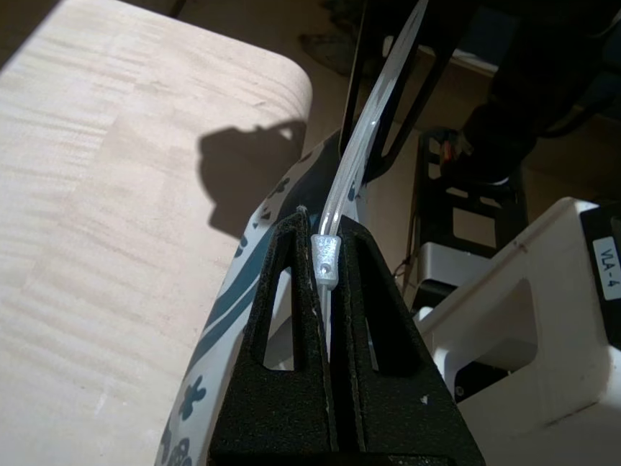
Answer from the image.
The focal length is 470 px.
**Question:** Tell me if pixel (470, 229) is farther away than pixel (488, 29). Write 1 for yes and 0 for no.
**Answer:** 0

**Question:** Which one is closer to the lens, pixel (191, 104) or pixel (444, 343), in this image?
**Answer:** pixel (191, 104)

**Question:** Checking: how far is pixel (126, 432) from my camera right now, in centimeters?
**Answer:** 20.8

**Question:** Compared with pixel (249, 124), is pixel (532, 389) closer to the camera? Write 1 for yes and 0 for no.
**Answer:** 1

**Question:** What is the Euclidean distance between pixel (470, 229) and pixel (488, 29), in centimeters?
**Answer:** 92.2

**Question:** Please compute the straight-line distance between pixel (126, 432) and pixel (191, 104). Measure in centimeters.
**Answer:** 22.7

